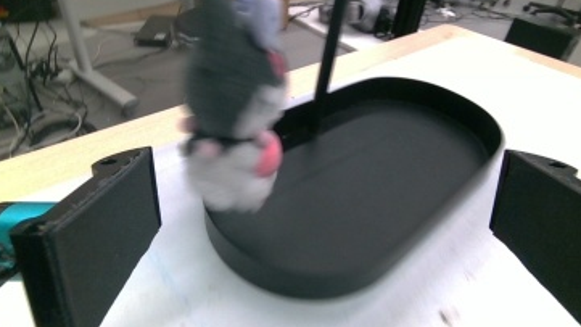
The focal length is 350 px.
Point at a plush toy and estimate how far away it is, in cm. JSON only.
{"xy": [235, 86], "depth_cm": 16.6}
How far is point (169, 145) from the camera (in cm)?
31.2
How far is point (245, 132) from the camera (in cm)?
17.9
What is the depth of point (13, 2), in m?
1.98
